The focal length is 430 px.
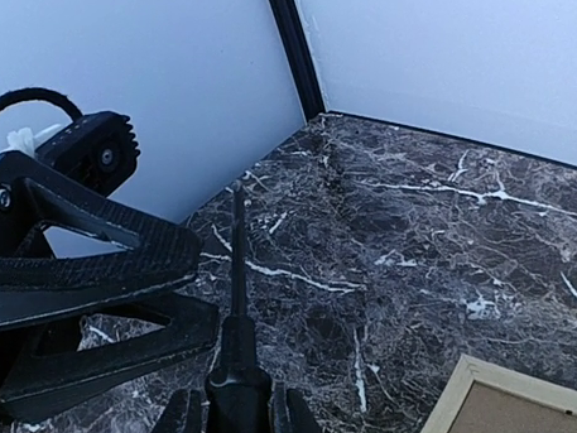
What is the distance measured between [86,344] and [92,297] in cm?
42.1

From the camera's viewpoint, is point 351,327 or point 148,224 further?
point 351,327

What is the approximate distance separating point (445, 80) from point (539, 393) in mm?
431

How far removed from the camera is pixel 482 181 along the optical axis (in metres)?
0.498

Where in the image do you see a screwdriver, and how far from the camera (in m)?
(236,395), 0.087 m

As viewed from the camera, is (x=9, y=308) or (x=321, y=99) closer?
(x=9, y=308)

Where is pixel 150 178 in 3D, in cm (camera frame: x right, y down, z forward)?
(-19.7, -5.4, 59.7)

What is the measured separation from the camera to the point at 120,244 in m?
0.117

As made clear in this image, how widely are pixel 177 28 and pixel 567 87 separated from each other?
0.521m

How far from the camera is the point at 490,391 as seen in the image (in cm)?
28.8

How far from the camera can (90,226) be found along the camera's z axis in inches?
4.67

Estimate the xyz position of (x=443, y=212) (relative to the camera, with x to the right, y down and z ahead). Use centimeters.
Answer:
(17.9, -0.3, 47.7)

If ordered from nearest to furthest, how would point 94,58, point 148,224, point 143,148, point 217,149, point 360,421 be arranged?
point 148,224 → point 360,421 → point 94,58 → point 143,148 → point 217,149

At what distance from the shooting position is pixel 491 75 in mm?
502

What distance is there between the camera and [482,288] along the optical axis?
1.266 ft

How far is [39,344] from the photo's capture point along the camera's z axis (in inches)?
4.94

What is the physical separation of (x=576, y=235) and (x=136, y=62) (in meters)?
0.571

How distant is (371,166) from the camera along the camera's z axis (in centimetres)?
58.1
